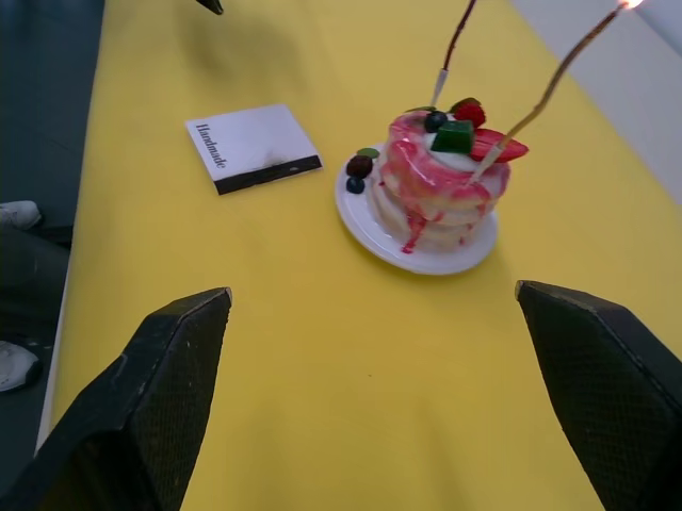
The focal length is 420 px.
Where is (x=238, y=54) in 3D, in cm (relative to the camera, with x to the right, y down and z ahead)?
(-9.4, -18.4, 38.1)

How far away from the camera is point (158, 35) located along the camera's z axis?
37.2 centimetres

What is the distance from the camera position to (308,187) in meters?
0.308

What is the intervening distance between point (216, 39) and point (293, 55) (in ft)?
0.237

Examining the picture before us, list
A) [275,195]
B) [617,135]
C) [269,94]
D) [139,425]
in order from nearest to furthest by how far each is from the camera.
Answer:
[139,425]
[275,195]
[269,94]
[617,135]

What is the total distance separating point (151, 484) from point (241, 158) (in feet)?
0.883

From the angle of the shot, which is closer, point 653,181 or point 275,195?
point 275,195

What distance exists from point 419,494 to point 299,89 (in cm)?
32.3

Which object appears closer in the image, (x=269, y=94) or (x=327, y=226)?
(x=327, y=226)

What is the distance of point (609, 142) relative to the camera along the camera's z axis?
17.05 inches

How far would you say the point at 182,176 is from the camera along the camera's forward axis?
0.290 meters

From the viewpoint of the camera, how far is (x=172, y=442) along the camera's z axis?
68 millimetres

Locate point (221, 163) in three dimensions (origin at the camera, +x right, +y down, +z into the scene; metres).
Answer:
(-0.086, -0.066, 0.299)

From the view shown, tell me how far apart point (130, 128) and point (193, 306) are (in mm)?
273

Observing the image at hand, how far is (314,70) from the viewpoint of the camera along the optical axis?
39.1 centimetres

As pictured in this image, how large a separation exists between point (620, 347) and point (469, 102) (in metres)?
0.223

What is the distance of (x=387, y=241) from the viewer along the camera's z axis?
28.3cm

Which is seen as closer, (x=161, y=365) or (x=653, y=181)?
(x=161, y=365)

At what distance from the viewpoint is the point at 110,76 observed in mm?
332

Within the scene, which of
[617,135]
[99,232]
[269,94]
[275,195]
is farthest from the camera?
[617,135]

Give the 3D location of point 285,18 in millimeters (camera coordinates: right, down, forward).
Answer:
(-58, -246, 430)

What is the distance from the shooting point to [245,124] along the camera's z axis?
1.071ft

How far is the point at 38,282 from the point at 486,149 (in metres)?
0.420
